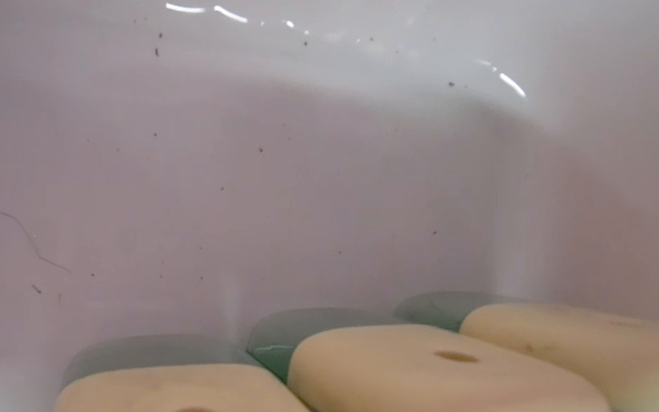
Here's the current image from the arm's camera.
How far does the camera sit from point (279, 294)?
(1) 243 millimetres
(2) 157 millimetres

2

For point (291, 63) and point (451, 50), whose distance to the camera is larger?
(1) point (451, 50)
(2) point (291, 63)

1

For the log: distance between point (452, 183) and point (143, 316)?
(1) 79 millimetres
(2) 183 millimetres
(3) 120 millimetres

3

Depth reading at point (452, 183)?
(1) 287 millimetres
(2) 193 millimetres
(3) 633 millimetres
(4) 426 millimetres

2

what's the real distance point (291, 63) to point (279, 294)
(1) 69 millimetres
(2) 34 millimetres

1

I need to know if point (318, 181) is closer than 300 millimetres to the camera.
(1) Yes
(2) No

1

